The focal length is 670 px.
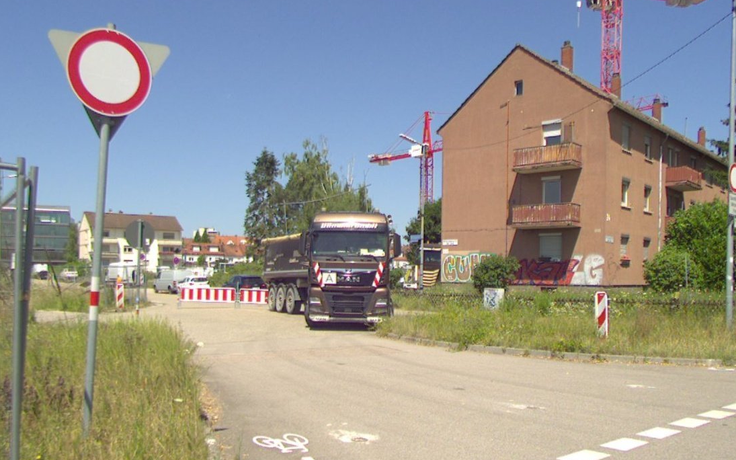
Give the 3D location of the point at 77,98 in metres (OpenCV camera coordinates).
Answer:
(-1.99, -0.86, 4.53)

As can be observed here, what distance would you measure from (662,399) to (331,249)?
45.1 ft

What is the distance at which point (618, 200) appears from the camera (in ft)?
111

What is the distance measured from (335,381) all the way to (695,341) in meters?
7.09

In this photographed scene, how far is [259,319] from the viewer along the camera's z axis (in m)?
22.7

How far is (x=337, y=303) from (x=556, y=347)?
7.44 meters

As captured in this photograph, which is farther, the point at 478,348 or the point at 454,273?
the point at 454,273

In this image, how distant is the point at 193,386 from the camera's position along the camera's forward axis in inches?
357

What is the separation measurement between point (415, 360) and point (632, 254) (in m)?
25.9

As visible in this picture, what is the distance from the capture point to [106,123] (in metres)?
4.70

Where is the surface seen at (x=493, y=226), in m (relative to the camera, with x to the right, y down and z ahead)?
(6.66, -0.14, 36.06)

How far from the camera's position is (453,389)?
920cm

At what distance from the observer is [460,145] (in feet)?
124

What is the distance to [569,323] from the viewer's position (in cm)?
1547

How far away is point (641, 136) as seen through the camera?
119 feet

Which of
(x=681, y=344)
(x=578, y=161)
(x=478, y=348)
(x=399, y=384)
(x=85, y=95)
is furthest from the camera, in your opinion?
(x=578, y=161)

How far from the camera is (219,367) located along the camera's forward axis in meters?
11.3

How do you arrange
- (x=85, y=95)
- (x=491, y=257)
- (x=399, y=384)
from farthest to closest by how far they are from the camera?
(x=491, y=257)
(x=399, y=384)
(x=85, y=95)

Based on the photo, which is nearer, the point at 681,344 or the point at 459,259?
the point at 681,344

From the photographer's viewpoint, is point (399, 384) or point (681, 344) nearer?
point (399, 384)

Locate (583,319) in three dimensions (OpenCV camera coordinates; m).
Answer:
(4.74, 1.91, 14.90)

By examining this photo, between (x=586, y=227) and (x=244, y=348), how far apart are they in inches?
896

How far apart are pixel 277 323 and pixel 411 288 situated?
10.9 metres
